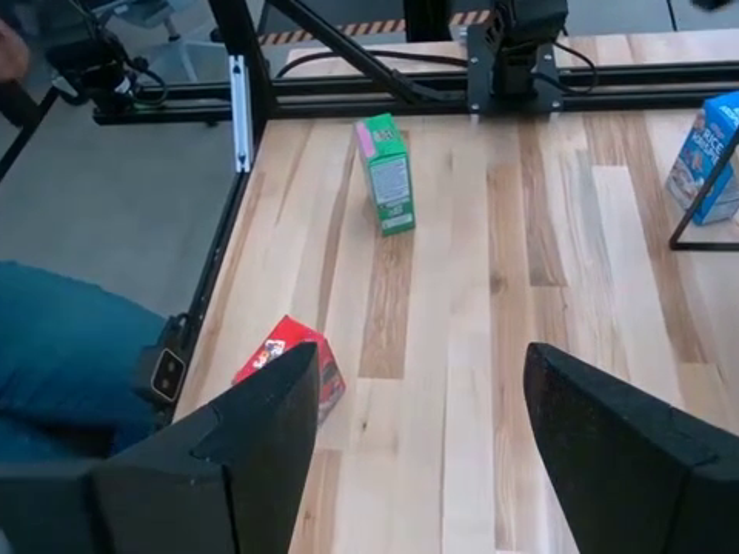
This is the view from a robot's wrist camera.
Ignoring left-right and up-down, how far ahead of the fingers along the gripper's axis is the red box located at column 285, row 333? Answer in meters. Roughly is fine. ~0.27 m
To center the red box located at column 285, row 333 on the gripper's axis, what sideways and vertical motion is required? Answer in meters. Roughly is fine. left by 0.09 m; down by 0.13 m
